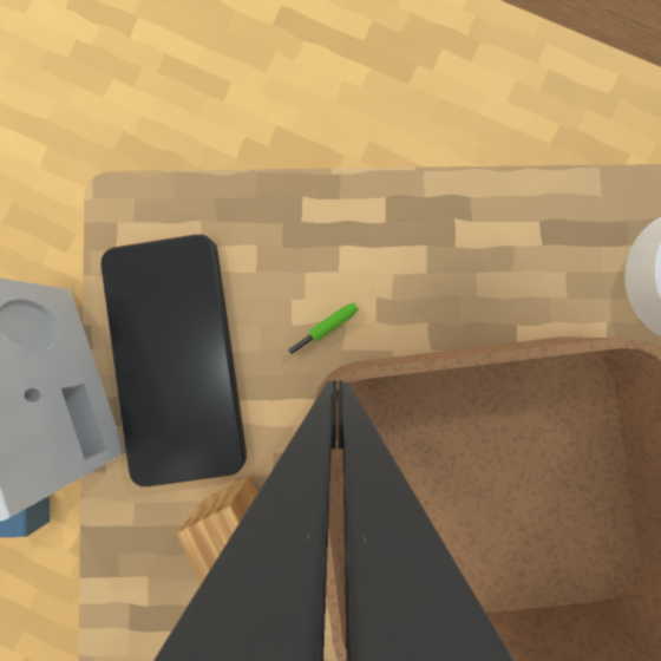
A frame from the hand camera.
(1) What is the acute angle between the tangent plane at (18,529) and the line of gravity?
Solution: About 88°.
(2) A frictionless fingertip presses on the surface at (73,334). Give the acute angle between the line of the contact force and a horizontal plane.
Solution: About 0°.
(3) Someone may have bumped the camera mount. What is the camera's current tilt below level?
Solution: About 89°.
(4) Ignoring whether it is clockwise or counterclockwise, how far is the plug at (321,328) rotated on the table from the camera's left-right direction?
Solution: About 35°.
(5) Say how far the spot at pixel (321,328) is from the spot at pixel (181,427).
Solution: About 0.110m.
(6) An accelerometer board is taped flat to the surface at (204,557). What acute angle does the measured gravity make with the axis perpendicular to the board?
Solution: About 0°.
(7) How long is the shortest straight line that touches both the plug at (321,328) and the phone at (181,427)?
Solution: About 0.038m.
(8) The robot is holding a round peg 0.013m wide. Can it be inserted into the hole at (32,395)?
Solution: No.
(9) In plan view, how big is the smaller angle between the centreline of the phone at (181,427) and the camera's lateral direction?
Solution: About 82°.
